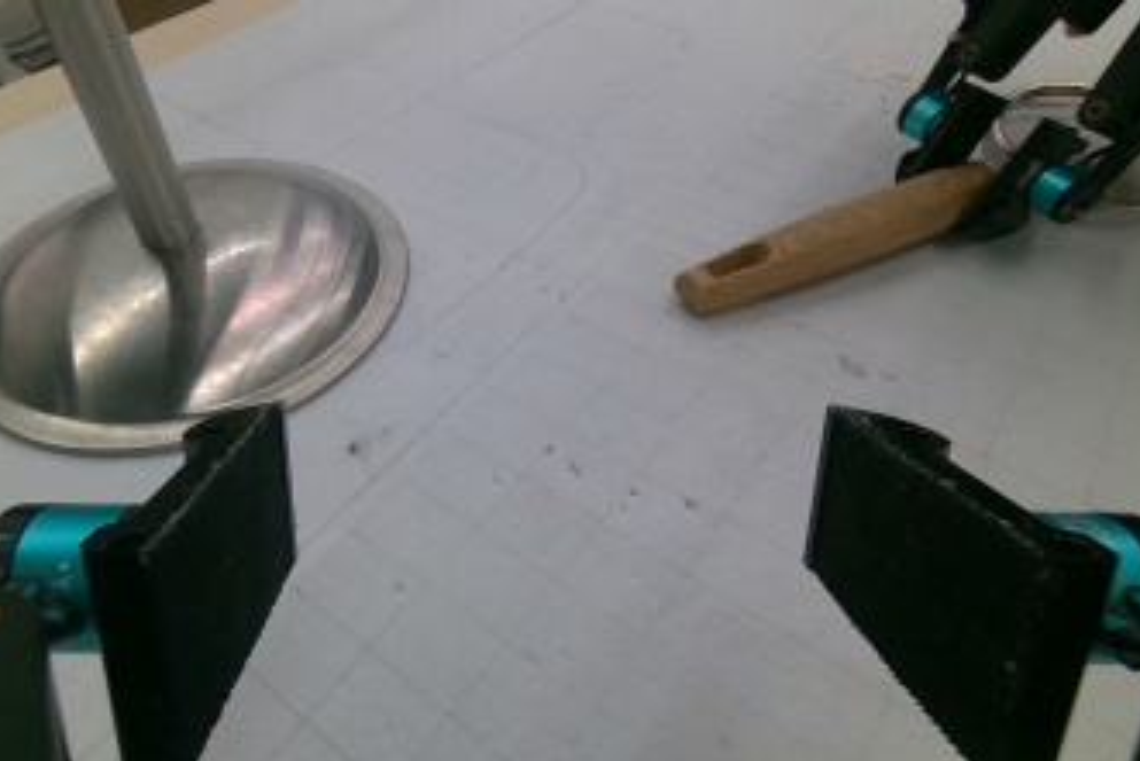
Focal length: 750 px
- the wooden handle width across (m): 0.019
